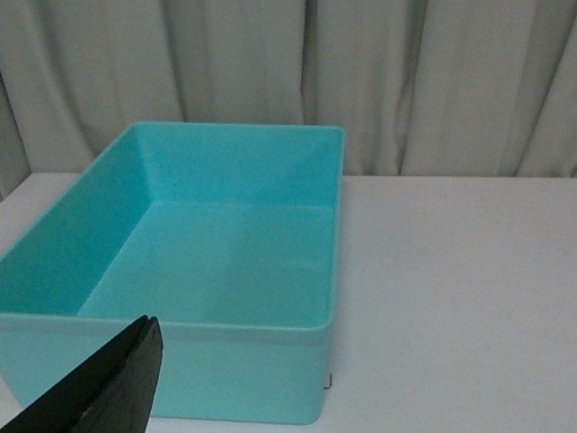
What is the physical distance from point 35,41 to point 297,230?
350mm

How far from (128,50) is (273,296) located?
314 millimetres

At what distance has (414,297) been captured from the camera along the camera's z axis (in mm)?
495

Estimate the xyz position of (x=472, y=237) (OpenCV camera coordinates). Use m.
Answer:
(0.204, 0.023, 0.583)

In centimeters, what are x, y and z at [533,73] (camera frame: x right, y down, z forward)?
(28.0, -16.4, 59.5)

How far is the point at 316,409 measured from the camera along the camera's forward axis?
0.374 metres

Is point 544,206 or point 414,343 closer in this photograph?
point 414,343

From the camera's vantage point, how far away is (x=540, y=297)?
1.608 feet

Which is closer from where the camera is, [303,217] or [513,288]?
[513,288]

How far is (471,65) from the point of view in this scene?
0.582 m

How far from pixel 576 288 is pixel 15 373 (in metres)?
0.477

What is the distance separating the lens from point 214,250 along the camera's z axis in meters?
0.561

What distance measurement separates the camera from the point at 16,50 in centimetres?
59.9

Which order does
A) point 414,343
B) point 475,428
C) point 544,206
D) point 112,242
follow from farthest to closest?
point 544,206 → point 112,242 → point 414,343 → point 475,428

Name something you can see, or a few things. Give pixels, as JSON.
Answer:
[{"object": "teal bin", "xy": [226, 374]}]

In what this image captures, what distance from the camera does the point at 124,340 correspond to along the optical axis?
0.091m

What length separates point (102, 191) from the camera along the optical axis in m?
0.527

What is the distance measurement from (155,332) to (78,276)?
1.356 feet
